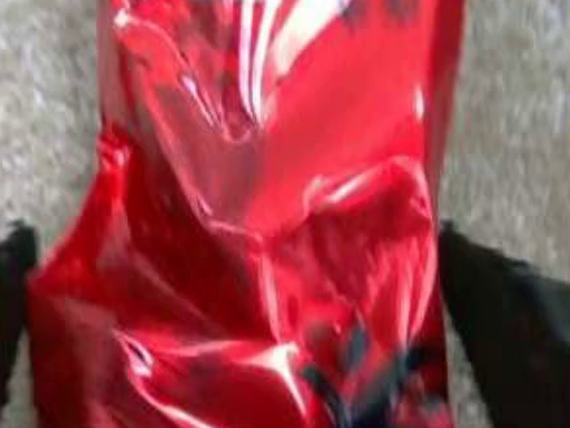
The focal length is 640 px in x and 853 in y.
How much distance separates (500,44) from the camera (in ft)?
0.558

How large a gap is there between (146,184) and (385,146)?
0.038 metres

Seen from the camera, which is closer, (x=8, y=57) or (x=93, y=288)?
(x=93, y=288)

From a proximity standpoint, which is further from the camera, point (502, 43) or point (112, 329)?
point (502, 43)

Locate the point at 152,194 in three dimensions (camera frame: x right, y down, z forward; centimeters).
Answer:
(-2.1, -0.2, 10.1)

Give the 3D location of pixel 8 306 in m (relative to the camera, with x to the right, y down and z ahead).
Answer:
(-0.049, 0.012, 0.106)

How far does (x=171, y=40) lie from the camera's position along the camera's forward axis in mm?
101

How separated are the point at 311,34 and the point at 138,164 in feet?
0.104

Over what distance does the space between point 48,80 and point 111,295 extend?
69 mm

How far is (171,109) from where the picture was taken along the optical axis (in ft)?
0.325

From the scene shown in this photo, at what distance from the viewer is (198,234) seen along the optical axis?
0.316ft

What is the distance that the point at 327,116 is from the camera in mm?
102

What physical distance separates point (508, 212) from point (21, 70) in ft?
0.398

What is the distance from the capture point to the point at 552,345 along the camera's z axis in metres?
0.097

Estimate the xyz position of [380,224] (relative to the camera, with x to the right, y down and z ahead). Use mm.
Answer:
(14, 1, 102)

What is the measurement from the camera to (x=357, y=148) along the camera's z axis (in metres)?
0.102

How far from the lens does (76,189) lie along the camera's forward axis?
0.488ft

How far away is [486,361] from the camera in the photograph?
0.373 feet

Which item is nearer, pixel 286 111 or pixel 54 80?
pixel 286 111

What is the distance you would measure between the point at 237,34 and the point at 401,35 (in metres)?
0.026

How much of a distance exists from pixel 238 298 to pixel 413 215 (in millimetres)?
29
